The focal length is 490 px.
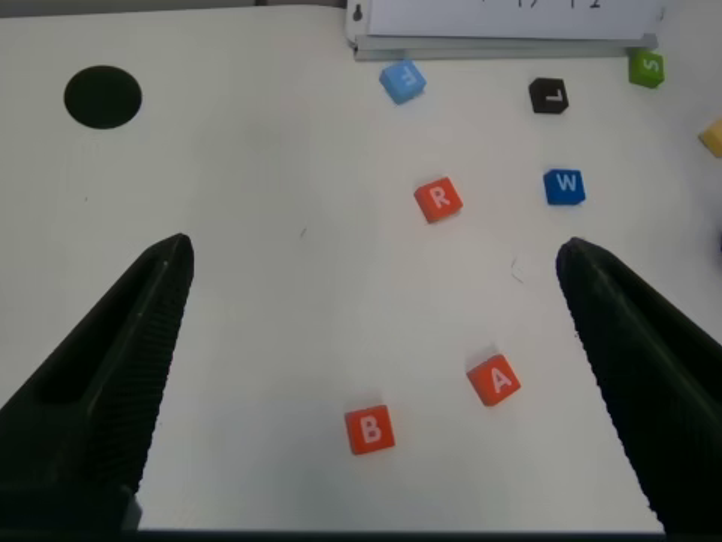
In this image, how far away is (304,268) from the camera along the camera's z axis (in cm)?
38.2

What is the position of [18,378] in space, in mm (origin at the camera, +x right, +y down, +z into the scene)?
(-231, 73, 313)

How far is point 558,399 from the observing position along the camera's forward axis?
16.03 inches

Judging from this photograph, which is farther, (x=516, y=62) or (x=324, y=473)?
(x=516, y=62)

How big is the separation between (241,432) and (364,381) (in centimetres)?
9.8

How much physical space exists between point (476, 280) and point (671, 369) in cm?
33.5

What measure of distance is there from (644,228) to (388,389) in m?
0.30

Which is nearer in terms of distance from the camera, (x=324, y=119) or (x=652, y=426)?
(x=652, y=426)

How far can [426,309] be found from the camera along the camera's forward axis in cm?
39.9

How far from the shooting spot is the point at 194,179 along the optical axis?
0.38 metres

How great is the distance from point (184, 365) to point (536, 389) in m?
0.28

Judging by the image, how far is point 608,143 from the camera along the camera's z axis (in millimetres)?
493

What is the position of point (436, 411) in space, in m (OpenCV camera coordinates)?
(0.058, 0.109, 0.379)

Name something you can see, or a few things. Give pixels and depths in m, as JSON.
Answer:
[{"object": "yellow tile", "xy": [719, 136], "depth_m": 0.513}]

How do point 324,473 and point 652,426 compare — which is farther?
point 324,473

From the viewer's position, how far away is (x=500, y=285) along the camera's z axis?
42.2 cm

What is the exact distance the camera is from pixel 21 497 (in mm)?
58

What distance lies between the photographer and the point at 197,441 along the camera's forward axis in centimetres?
33.1
